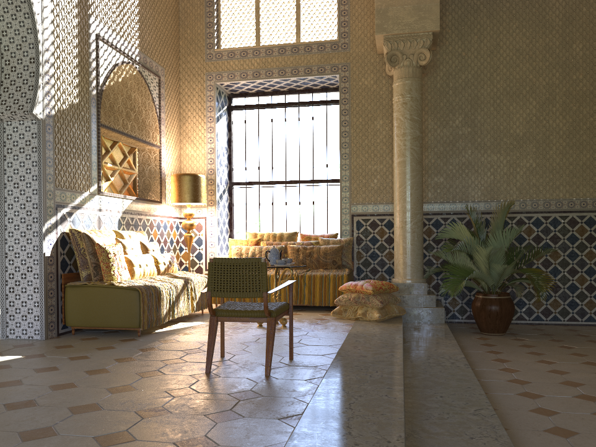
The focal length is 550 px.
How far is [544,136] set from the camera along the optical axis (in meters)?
11.2

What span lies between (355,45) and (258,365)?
27.0ft

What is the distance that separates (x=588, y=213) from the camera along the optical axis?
36.2ft

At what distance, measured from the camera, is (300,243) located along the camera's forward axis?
11594mm

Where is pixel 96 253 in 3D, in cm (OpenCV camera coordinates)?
(-303, 46, 820)

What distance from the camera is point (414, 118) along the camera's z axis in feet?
35.5

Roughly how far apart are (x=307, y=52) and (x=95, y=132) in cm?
519

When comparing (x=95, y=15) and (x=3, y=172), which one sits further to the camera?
(x=95, y=15)

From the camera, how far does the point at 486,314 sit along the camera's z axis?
9825 millimetres

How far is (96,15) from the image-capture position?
30.5 ft

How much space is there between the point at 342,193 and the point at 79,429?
28.4ft

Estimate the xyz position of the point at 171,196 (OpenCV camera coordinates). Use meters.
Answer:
(-2.69, -0.57, 11.63)

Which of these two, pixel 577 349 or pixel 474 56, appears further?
pixel 474 56

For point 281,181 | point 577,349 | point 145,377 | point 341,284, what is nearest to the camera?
point 145,377

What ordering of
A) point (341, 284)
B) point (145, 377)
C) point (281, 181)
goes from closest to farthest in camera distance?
point (145, 377) < point (341, 284) < point (281, 181)

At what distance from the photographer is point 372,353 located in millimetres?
6651

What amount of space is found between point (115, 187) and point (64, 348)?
396 cm

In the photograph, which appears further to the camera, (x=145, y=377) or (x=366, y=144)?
(x=366, y=144)

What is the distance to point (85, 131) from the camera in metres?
8.86

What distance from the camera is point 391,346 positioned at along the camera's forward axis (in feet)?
23.1

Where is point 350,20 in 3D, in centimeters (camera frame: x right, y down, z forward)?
(113, -436, 1204)

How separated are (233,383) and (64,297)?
4008 mm

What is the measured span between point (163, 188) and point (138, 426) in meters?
8.19
